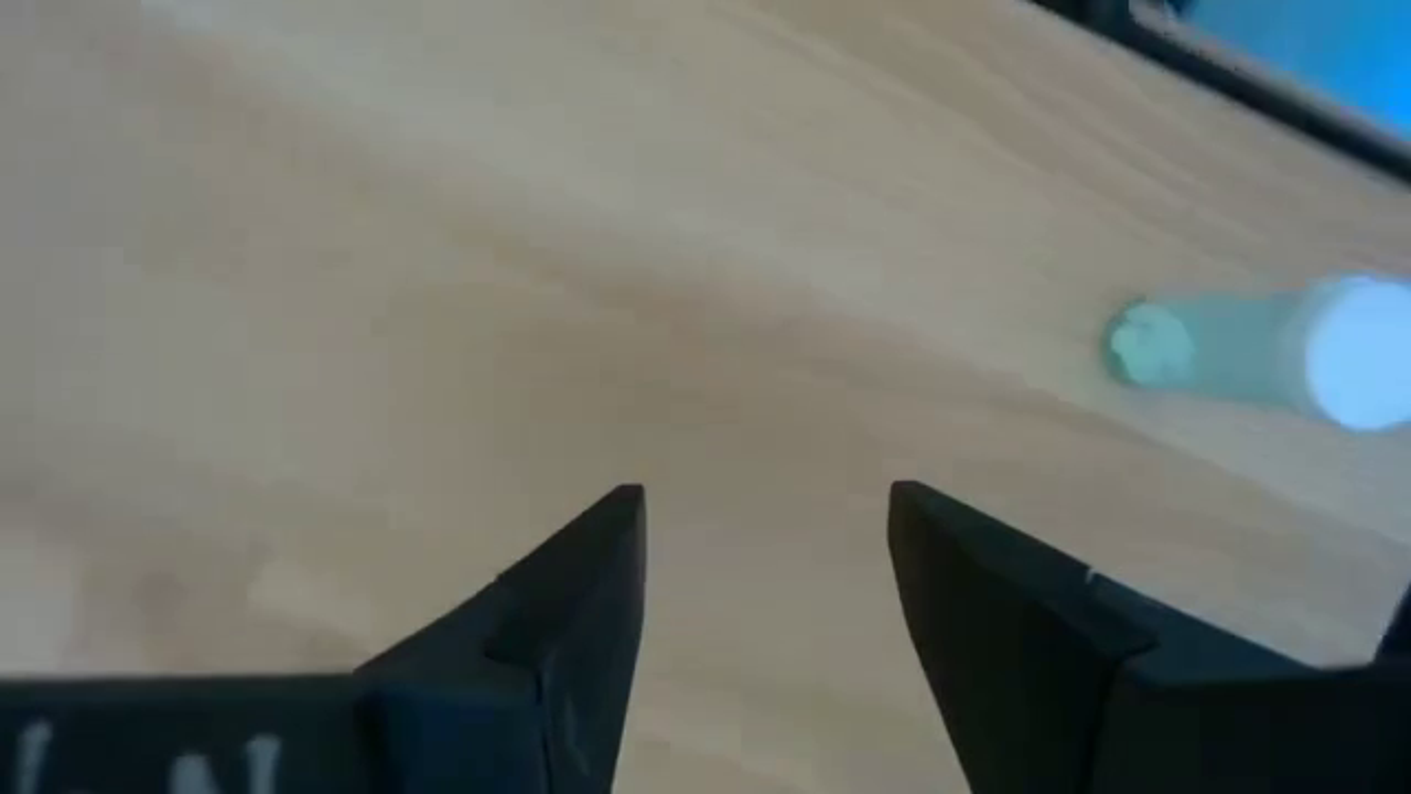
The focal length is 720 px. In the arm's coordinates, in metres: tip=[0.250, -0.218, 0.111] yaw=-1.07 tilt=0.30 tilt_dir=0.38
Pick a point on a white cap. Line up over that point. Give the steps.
White cap: pixel (1350, 351)
Where the gripper would land: (737, 452)
Gap right in the picture ≈ 0.102 m
Gap up in the picture ≈ 0.026 m
Picture right, in the arm's axes = (cos(yaw), sin(yaw)) = (cos(-1.07), sin(-1.07)) = (0.480, -0.877)
Picture up, in the arm's axes = (-sin(yaw), cos(yaw)) = (0.877, 0.480)
Move = gap right · picture right + gap up · picture up = 0.102 · (0.480, -0.877) + 0.026 · (0.877, 0.480) = (0.072, -0.077) m
New position = tip + move = (0.250, -0.218) + (0.072, -0.077) = (0.322, -0.295) m
Length of the move = √(0.072² + (-0.077)²) = 0.105 m
Lined up before the move (within 0.02 m)? 0.105 ≥ 0.02, so no
